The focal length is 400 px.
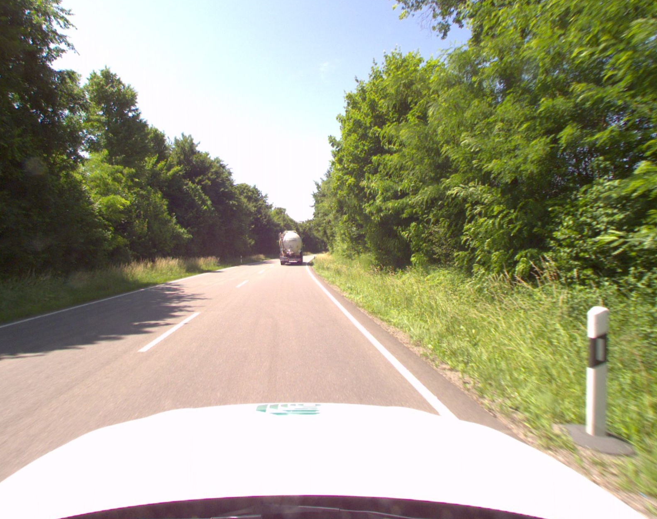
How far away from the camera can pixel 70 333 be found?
7303 millimetres

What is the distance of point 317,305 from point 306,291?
13.1ft

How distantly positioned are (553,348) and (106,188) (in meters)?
26.3

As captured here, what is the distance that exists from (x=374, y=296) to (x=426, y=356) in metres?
7.63

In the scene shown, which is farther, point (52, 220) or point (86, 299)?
point (52, 220)

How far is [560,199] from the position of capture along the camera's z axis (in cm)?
925

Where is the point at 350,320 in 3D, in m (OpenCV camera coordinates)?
(0.42, 1.35, 9.14)

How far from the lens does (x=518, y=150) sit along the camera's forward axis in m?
9.79

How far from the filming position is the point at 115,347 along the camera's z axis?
6.33m

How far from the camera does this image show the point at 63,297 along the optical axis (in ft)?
42.0

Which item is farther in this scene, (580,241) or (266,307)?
(266,307)

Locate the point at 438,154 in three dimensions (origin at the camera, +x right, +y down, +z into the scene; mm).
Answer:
(3412, -3311, 13269)

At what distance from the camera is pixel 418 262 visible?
59.2ft

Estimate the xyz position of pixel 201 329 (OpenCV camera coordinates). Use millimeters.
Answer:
(-2562, 1380, 7801)

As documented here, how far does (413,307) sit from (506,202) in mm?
3380

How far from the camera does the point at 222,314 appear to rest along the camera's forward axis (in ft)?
32.0

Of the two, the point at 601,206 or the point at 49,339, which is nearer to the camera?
the point at 49,339

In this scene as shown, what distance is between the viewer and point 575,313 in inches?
312

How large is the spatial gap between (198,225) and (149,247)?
51.5 ft

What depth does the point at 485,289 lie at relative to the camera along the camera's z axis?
10.2m

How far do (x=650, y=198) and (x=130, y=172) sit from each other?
28429 mm

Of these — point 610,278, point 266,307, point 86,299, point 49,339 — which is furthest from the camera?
point 86,299

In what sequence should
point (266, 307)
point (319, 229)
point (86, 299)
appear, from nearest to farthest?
point (266, 307), point (86, 299), point (319, 229)
